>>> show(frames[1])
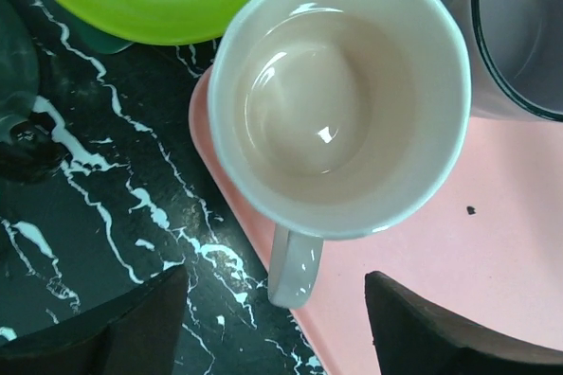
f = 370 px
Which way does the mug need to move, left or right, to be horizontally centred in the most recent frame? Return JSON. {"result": "left"}
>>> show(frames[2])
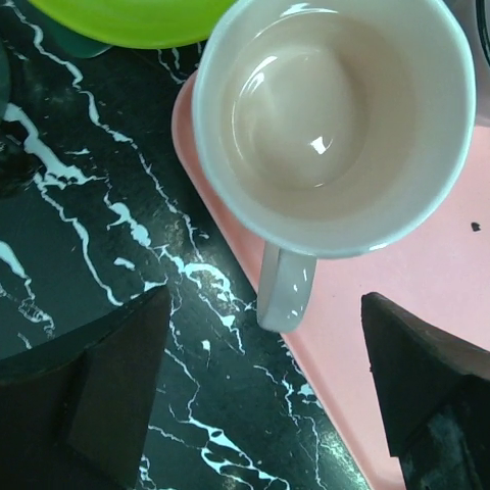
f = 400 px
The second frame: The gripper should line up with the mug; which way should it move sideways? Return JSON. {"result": "right"}
